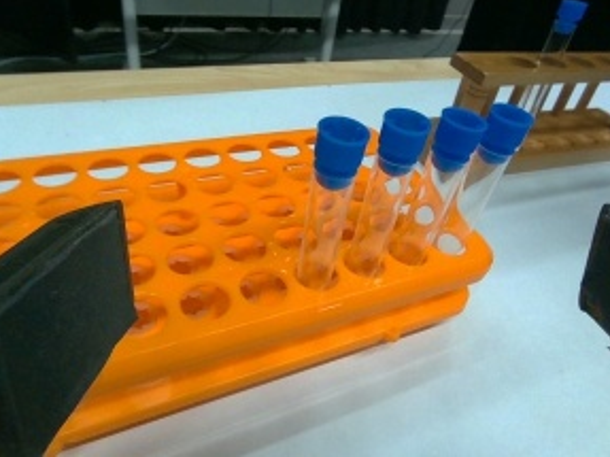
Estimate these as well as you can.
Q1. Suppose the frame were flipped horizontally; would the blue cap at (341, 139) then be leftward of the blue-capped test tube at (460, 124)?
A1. no

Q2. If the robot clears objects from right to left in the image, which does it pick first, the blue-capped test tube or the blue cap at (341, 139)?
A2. the blue-capped test tube

